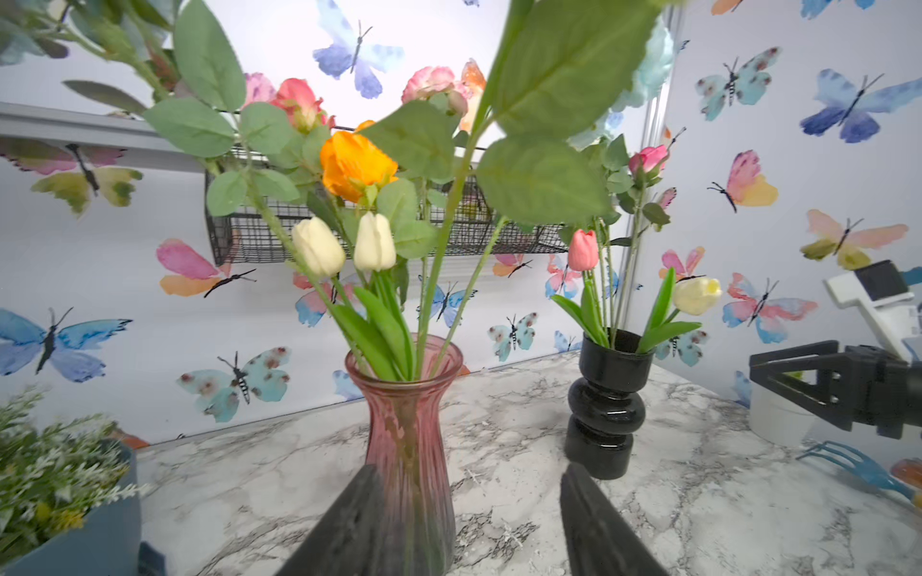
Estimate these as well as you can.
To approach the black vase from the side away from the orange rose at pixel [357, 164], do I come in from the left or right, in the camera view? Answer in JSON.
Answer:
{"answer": "right"}
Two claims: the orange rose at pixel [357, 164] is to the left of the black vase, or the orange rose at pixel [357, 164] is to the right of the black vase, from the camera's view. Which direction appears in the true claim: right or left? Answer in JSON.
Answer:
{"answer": "left"}
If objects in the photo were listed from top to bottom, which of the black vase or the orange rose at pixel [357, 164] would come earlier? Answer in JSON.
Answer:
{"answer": "the orange rose"}
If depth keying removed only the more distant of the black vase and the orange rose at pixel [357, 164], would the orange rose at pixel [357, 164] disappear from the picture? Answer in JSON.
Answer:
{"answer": "no"}
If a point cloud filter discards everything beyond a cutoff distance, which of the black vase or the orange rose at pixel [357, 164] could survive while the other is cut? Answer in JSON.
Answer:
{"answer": "the orange rose"}
